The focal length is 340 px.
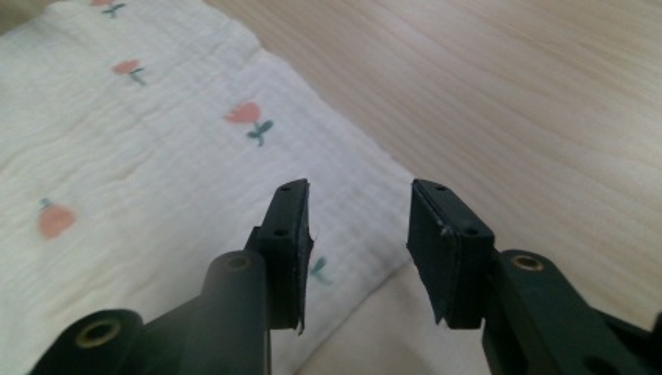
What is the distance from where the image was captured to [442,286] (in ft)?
0.262

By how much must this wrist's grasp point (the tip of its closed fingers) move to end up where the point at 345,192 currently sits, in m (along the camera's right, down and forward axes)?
(-0.002, -0.004, 0.037)

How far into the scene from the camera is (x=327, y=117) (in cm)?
17.1

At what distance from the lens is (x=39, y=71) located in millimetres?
200

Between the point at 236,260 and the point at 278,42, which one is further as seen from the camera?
the point at 278,42

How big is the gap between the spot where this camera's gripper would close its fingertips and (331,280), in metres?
0.036

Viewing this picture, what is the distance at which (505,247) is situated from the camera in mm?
134

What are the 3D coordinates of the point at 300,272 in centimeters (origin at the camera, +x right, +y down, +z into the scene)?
(-0.7, 1.9, 7.5)

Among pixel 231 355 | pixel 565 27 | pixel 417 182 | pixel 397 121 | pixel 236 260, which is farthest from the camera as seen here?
pixel 565 27

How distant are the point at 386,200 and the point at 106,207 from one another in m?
0.125

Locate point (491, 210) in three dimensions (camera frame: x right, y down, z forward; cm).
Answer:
(6.8, 1.0, 14.3)

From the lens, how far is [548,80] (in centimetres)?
17.7

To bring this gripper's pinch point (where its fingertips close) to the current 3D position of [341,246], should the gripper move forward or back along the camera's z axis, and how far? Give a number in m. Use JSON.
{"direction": "forward", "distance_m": 0.025}

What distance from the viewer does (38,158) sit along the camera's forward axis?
0.167 meters

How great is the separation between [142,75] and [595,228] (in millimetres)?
236

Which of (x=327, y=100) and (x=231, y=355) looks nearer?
(x=231, y=355)

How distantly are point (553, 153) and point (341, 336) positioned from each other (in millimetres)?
125

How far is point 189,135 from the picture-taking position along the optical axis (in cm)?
17.0

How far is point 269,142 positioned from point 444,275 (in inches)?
4.40

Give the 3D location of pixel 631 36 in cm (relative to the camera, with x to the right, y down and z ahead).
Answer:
(17.0, -8.5, 19.0)

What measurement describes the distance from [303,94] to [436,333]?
128 mm

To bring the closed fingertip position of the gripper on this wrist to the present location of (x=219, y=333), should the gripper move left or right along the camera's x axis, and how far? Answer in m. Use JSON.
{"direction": "left", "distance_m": 0.025}

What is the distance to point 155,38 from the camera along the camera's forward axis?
0.210 meters

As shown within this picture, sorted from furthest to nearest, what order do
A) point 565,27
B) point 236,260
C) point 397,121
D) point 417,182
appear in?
point 565,27, point 397,121, point 417,182, point 236,260

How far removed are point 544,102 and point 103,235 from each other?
21.6 centimetres

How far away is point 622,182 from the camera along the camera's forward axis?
0.481ft

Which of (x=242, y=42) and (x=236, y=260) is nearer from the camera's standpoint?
(x=236, y=260)
